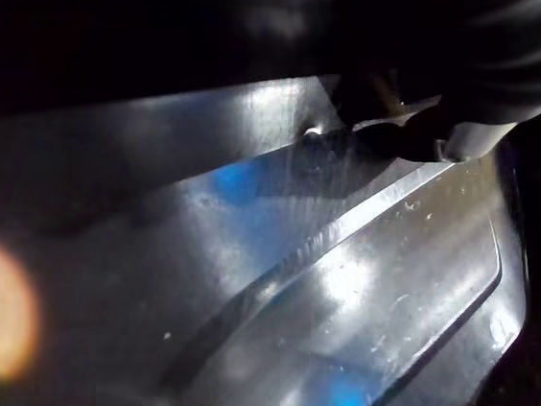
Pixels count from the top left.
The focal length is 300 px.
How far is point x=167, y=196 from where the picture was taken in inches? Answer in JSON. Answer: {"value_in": 2.7}
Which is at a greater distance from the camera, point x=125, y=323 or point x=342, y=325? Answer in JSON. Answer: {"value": "point x=342, y=325"}
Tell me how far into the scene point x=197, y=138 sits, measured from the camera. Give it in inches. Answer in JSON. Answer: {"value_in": 2.8}
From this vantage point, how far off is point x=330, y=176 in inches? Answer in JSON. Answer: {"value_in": 3.5}
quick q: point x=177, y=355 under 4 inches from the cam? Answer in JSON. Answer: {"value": true}
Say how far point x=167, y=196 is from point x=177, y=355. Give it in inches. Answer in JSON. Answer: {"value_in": 1.4}
